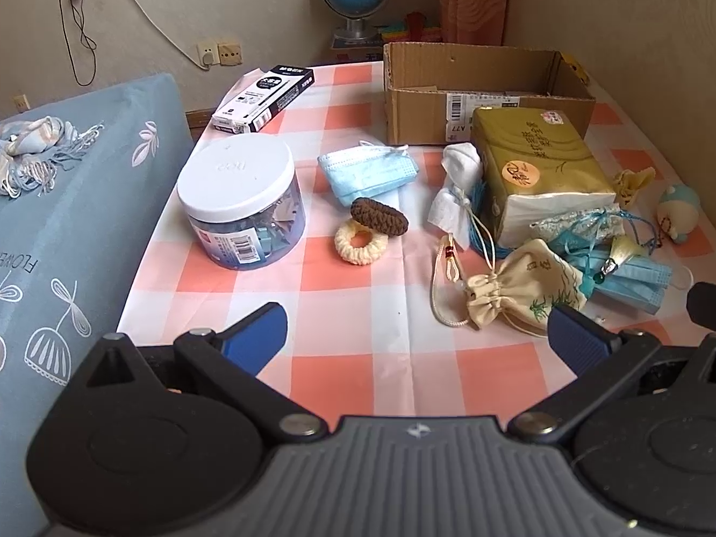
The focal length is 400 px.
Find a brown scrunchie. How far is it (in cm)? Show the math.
Location: (376, 215)
Edges: (351, 205), (407, 229)
Apparent size = √((407 − 351)² + (229 − 205)²) = 61 px
True size ≈ 4.9 cm
Distance from the camera = focal length × true size / apparent size = 400 × 4.9 / 61 = 32.1 cm
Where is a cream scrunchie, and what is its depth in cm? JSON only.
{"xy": [367, 254], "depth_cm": 30.5}
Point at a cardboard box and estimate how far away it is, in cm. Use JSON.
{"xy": [528, 79], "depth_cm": 50.4}
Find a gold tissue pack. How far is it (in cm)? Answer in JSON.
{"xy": [540, 172], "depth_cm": 30.3}
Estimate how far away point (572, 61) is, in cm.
54.7
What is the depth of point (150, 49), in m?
1.171
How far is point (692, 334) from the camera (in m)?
0.255
